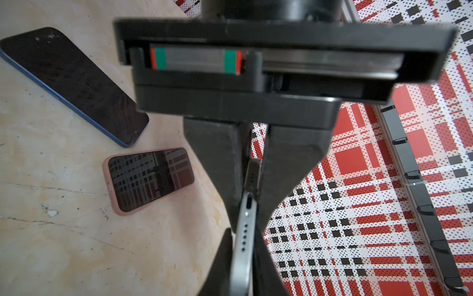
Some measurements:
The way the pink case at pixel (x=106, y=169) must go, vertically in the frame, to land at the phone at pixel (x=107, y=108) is up.
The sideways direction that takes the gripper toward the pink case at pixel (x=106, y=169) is left.
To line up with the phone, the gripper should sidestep left.
